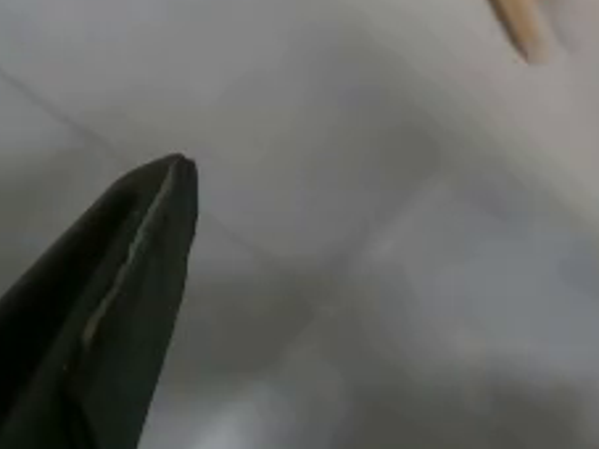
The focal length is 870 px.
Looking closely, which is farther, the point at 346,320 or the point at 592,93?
the point at 346,320

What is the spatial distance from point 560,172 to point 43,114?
0.394 m

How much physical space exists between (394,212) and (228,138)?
252mm

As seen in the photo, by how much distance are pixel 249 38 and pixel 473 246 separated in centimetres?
35.0

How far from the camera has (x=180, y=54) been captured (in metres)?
0.721

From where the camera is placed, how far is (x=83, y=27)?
2.191ft

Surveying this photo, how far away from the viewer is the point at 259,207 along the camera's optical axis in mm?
873

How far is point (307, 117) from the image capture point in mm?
831

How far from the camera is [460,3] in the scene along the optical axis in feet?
1.502

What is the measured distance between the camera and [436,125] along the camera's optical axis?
0.864 metres

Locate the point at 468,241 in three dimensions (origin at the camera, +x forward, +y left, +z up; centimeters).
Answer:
(94.1, -18.7, -1.9)

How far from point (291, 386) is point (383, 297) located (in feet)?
0.477

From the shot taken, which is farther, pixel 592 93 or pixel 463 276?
pixel 463 276

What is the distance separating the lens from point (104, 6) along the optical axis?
0.665 m

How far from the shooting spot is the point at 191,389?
38.20 inches

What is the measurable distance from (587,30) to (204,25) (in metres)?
0.422

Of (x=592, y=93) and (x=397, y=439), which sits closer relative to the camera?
(x=592, y=93)

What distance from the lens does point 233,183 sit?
2.743 feet

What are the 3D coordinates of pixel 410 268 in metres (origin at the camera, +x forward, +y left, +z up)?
(0.970, -0.126, -0.049)

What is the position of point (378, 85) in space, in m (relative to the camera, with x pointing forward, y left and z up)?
(0.845, -0.079, 0.136)

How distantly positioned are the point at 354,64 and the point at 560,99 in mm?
378
